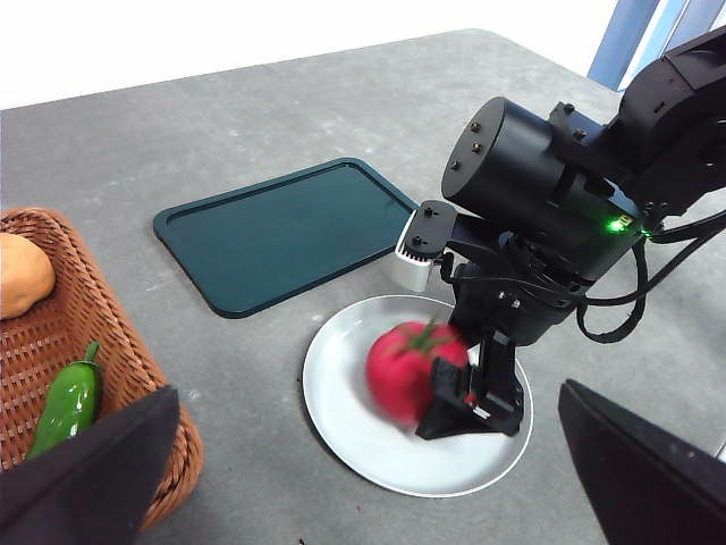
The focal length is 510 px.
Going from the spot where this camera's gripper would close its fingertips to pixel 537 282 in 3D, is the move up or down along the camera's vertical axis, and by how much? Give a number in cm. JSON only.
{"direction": "up", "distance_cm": 2.4}

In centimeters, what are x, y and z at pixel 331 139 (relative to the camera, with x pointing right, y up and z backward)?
(-5.5, 18.5, -70.9)

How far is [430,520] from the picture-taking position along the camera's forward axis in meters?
0.36

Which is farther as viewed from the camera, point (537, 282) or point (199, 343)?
point (199, 343)

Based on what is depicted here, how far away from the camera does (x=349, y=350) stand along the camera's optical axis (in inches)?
17.71

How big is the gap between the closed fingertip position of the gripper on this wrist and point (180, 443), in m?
0.23

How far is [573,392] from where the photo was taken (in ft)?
0.37

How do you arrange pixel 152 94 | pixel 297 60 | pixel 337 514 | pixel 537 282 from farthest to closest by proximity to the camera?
pixel 297 60, pixel 152 94, pixel 337 514, pixel 537 282

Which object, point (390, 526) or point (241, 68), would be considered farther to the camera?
point (241, 68)

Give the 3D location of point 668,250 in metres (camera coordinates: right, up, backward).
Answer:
(0.367, 0.029, -0.640)

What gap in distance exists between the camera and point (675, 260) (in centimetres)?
33.5

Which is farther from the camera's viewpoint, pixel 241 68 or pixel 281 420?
pixel 241 68

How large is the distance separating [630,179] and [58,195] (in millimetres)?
536

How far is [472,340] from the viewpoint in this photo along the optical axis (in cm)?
39.8

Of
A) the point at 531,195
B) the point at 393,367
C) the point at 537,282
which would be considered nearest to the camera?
the point at 531,195

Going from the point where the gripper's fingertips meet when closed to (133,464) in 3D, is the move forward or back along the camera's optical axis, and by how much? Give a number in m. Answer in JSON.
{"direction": "back", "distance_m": 0.021}

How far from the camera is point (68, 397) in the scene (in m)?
0.34

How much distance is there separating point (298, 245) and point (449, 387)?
9.58 inches

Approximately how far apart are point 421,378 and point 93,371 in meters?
0.23

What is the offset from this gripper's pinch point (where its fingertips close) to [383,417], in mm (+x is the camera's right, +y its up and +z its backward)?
(9, -85, -287)

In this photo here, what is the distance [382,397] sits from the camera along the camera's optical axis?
390 mm

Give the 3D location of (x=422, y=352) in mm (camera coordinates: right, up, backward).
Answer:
(38, -60, -388)

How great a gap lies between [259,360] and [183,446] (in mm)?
134

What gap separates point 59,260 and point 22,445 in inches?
5.63

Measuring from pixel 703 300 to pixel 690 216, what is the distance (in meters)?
0.18

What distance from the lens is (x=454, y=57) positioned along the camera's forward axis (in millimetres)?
997

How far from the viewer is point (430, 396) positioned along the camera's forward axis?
37.7cm
